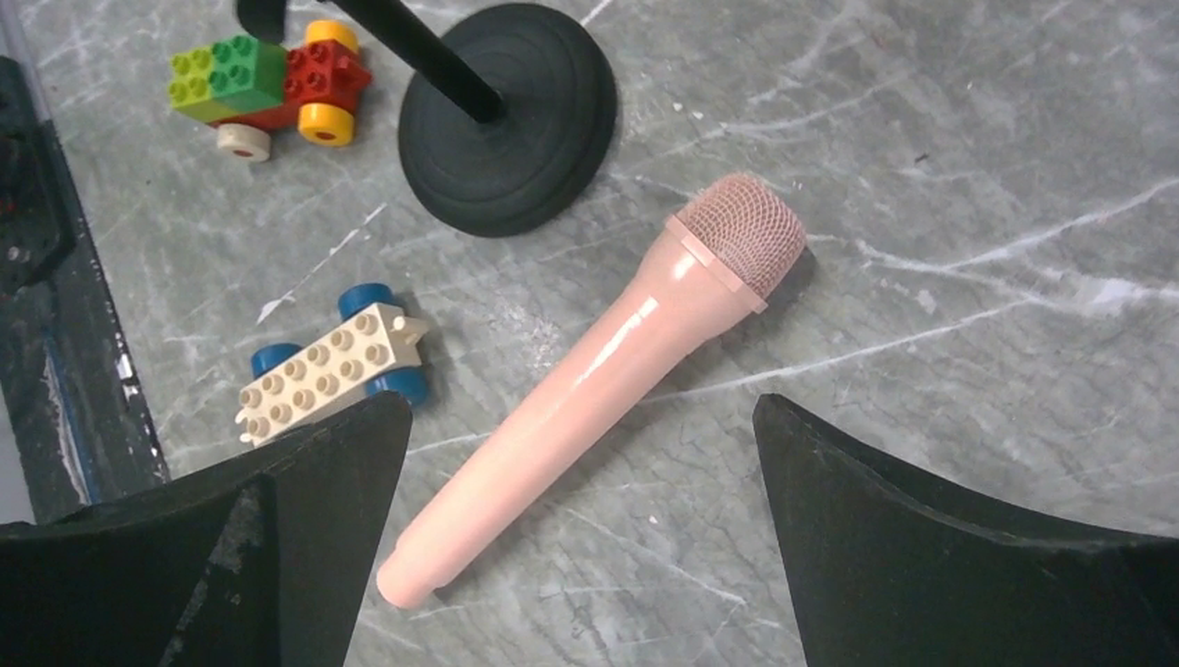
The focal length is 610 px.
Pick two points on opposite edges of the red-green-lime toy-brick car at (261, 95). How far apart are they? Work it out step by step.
Physical size: about 10.9 cm
Opposite edges: (180, 111), (370, 75)
Apparent size = sqrt((370 - 180)^2 + (111 - 75)^2) = 193 px
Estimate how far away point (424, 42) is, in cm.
22.5
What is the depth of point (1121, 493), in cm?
19.5
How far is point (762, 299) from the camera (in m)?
0.21
